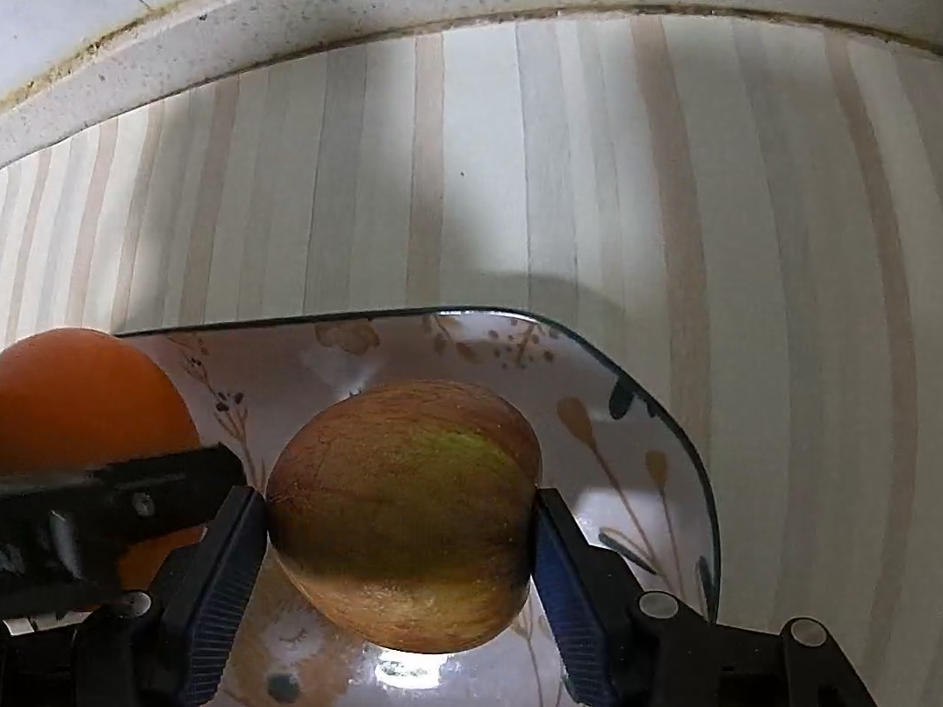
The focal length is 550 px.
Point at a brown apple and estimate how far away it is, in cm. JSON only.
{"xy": [403, 493], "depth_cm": 9.7}
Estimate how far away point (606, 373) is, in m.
0.126
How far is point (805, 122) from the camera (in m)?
0.136
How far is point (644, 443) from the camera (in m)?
0.124
